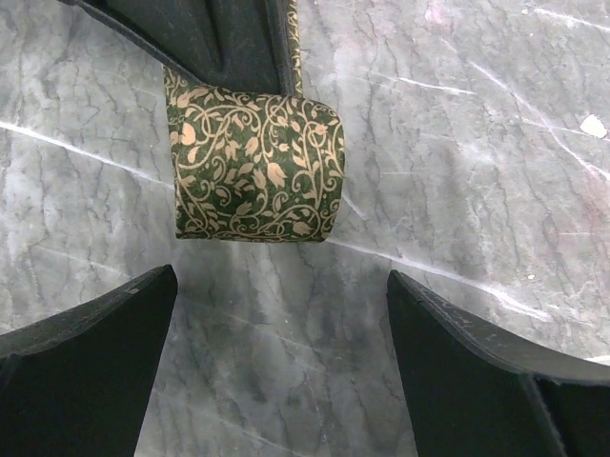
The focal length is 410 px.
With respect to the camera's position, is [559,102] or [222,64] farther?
[559,102]

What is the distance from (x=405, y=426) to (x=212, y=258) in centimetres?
9.3

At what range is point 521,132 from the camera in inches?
6.65

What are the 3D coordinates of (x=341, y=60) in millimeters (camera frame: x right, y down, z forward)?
(16, -73, 178)

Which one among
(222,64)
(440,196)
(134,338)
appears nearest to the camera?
(134,338)

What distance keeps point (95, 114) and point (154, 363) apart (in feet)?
0.365

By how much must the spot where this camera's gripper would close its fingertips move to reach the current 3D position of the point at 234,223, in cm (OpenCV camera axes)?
(-1.2, -2.0, -2.8)

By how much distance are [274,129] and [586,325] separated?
0.133m

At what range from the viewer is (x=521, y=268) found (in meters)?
0.156

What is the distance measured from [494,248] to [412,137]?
5.4cm

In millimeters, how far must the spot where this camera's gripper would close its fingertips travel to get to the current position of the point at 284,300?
11

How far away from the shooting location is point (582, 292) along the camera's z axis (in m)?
0.154

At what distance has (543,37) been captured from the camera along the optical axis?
179 millimetres

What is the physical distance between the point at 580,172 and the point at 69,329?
0.184 meters

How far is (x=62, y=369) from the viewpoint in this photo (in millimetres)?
78

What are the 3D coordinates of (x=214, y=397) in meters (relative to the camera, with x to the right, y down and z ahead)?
(-0.033, 0.061, 0.148)

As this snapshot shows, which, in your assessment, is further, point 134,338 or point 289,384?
point 289,384

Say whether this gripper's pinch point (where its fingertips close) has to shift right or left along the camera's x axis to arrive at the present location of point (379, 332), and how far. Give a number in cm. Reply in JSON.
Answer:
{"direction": "right", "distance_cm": 3.6}

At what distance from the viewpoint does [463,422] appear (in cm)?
8.2

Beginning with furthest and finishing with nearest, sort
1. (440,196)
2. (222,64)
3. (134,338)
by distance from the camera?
(440,196) > (222,64) > (134,338)

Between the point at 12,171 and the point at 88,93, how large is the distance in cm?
4.6

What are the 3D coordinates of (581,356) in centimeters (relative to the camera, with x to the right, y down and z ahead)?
(10.0, 4.6, 14.9)

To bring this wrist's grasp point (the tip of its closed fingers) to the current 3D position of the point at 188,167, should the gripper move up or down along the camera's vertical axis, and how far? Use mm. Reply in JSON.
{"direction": "up", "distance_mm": 35}

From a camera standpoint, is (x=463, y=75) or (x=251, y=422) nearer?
(x=251, y=422)

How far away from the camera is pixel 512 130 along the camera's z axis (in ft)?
0.555

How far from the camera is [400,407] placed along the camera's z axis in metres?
0.146

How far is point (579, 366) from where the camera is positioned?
0.230 ft
